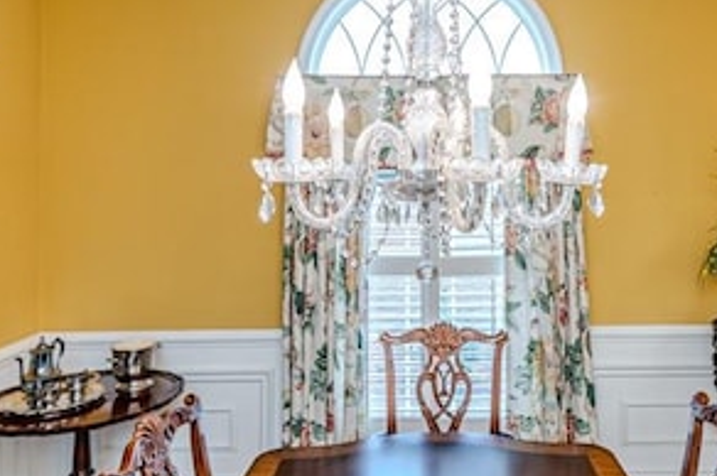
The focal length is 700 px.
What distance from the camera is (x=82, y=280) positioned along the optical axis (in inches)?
141

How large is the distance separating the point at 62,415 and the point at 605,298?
2.41m

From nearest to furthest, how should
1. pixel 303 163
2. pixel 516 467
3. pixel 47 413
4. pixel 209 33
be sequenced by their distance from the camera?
pixel 303 163 < pixel 516 467 < pixel 47 413 < pixel 209 33

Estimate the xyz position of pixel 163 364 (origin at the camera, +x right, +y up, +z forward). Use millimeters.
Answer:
(-918, -573, 3600)

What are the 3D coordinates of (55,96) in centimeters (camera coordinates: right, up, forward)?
(-147, 71, 349)

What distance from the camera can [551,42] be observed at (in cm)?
333

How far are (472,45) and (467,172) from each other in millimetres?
2242

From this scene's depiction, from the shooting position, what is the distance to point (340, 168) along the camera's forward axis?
4.90 ft

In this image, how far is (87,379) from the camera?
122 inches

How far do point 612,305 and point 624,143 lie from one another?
79cm

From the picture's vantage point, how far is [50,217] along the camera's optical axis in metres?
3.55

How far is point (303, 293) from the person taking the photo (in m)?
3.40

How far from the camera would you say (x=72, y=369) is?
364cm

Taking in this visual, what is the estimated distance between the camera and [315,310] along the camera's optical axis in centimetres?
340

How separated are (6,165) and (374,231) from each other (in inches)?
66.5

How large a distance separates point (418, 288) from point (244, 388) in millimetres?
959

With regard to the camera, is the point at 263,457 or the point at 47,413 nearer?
the point at 263,457

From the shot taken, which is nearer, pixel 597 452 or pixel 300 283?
pixel 597 452

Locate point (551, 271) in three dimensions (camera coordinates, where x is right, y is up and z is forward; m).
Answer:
(0.92, -0.14, 3.34)

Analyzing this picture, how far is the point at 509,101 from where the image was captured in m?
3.27

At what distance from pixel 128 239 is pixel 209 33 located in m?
1.08

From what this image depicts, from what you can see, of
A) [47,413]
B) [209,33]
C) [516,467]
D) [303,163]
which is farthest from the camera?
[209,33]
